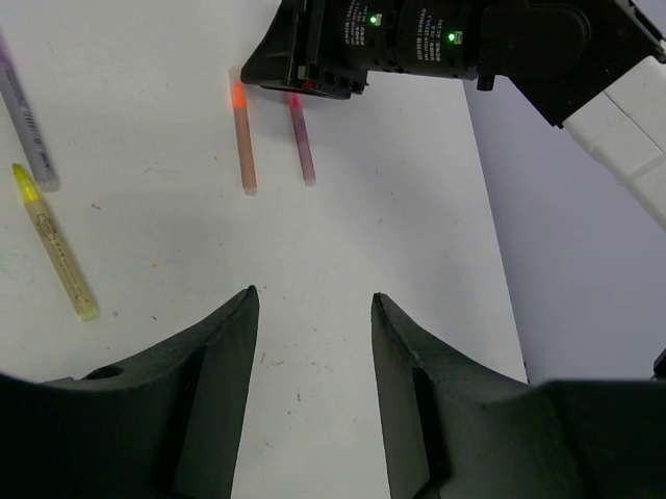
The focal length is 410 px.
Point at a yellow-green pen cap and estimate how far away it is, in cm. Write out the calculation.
Position in the image: (26, 187)
Endpoints: (17, 163), (33, 200)
Apparent span = √((33 - 17)² + (200 - 163)²) = 40 px
Real span ≈ 2.5 cm
Depth = focal length · real span / apparent span = 410 · 2.5 / 40 = 25.6 cm
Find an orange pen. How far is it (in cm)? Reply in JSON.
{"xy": [239, 103], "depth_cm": 37.4}
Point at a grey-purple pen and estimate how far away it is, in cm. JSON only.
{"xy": [295, 103], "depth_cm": 42.1}
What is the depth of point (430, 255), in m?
0.547
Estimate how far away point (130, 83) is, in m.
0.313
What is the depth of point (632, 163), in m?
0.227
